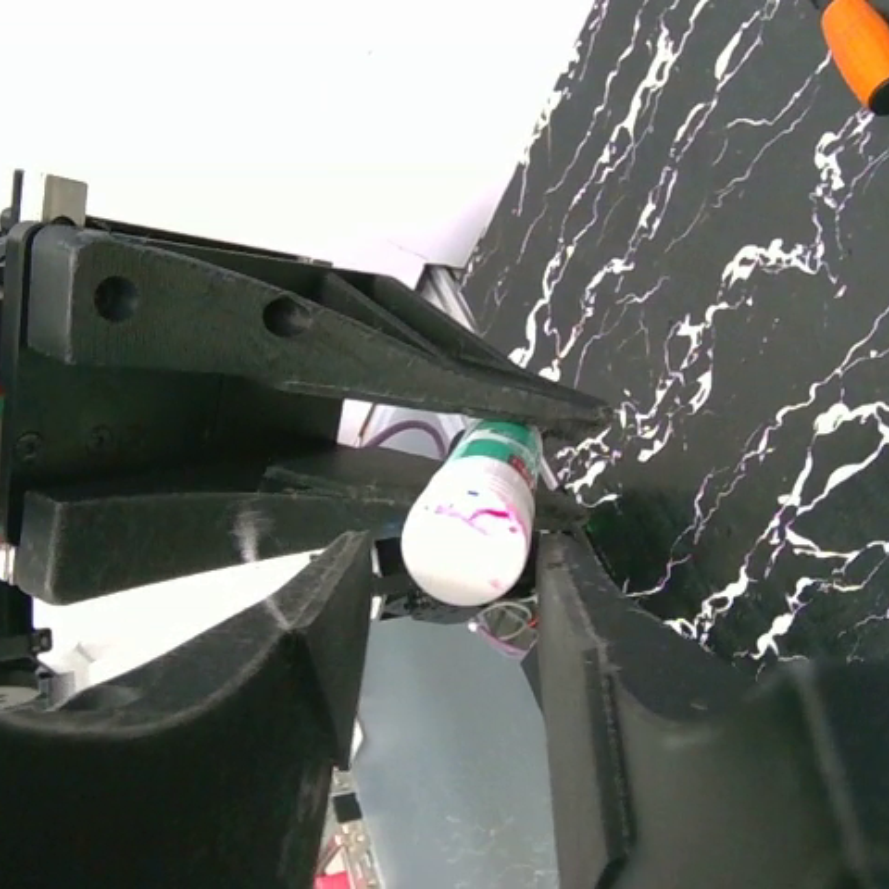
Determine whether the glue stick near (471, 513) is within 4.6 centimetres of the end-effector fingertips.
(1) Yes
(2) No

1

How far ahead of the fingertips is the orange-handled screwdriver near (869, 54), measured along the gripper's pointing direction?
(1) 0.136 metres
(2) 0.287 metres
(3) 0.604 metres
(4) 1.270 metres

2

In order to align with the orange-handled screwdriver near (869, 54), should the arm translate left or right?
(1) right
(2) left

1

